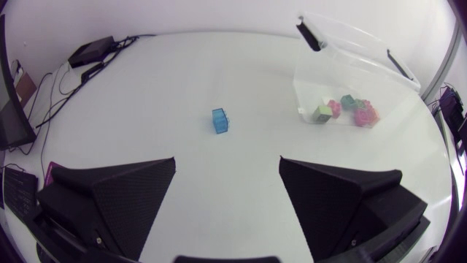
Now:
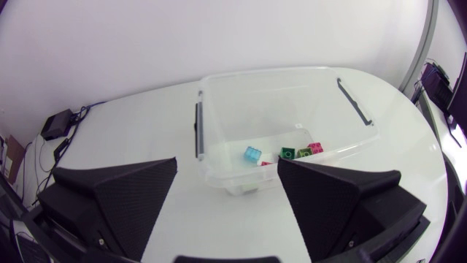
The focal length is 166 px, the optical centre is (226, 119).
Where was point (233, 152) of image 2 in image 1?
[302, 89]
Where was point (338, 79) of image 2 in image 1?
[388, 50]
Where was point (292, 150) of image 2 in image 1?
[352, 97]
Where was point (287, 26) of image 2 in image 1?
[343, 10]
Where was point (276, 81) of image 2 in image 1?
[349, 35]
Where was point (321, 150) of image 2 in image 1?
[371, 106]
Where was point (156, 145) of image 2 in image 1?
[223, 70]
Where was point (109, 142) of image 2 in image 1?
[161, 63]
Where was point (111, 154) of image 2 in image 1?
[164, 73]
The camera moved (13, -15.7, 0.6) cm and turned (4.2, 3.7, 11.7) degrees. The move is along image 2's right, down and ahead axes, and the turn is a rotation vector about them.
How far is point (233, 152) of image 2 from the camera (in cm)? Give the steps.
In image 1: (302, 89)
Lens distortion: too large to triangulate
Depth: about 38.3 cm
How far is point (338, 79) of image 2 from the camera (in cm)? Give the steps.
In image 1: (388, 50)
Lens distortion: too large to triangulate
Depth: about 27.4 cm
